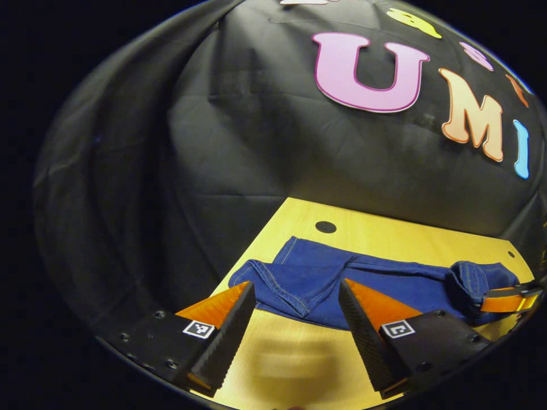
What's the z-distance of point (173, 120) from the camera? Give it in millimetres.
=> Approx. 474 millimetres.
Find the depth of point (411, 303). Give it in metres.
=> Approx. 0.194 metres.
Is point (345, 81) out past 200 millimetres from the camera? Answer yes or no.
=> Yes.
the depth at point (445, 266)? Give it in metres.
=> Approx. 0.262 metres.
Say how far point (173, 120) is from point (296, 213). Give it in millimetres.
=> Approx. 525 millimetres.
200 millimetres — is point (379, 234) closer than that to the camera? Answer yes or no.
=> No.
